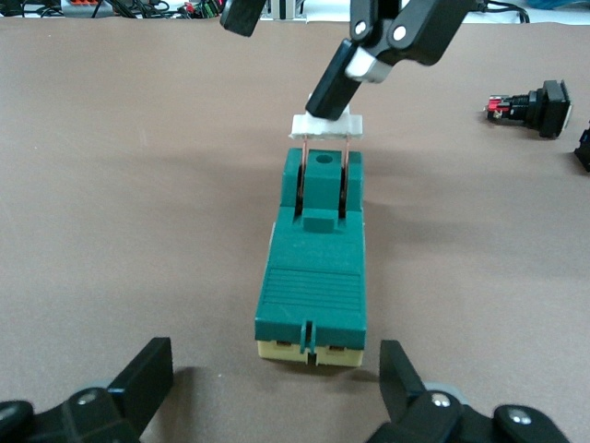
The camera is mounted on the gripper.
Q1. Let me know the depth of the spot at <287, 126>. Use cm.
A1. Close to 31.7 cm.

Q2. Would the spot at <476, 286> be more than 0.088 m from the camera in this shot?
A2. Yep.

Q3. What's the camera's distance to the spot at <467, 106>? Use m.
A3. Approximately 0.354 m.

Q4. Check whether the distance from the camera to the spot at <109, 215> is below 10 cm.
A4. Nope.

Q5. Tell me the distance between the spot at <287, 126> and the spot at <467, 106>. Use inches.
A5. I'd say 7.3 in.

